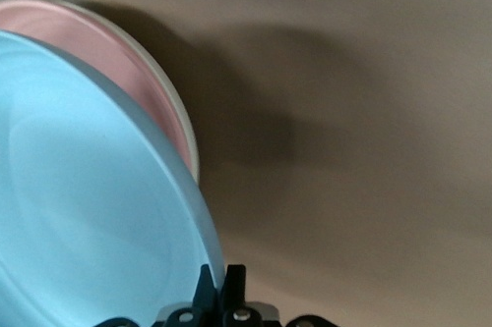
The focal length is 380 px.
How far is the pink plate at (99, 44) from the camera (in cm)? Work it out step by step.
Real size: about 14.9 cm
Edge pixels: (7, 0), (192, 128)
Size in the image = sqrt((192 - 7)^2 + (128 - 0)^2) = 225 px
Distance = focal length * real size / size in the image = 380 * 14.9 / 225 = 25.2 cm
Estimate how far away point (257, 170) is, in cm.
26.6
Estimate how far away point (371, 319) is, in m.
0.283
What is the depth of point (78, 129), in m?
0.163
